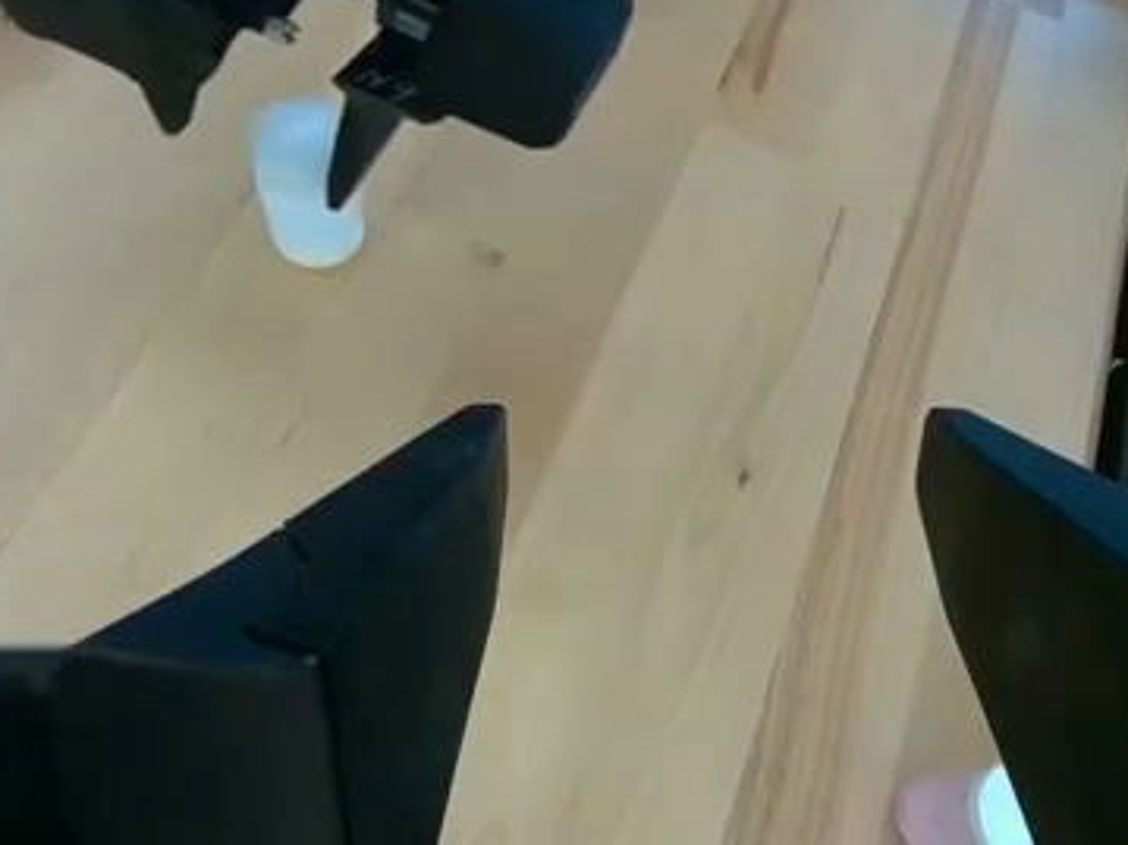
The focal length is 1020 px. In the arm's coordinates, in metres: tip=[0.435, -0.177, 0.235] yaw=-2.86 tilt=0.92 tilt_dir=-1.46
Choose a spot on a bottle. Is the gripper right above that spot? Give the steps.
Bottle: at (315, 234)
Going straight down, the gripper lands at: (491, 748)
Offset right in the picture: about -0.074 m
Offset up in the picture: about 0.159 m
Picture right, in the arm's axes = (cos(yaw), sin(yaw)) = (cos(-2.86), sin(-2.86)) = (-0.961, -0.278)
Picture up, in the arm's axes = (-sin(yaw), cos(yaw)) = (0.278, -0.961)
Move = offset right * picture right + offset up * picture up = -0.074 * (-0.961, -0.278) + 0.159 * (0.278, -0.961) = (0.115, -0.132) m
Goal = tip + move = (0.435, -0.177) + (0.115, -0.132) = (0.550, -0.309) m
Distance to move = sqrt(0.115^2 + (-0.132)^2) = 0.175 m
Lined up (within 0.02 m)? 0.175 >= 0.02, so no
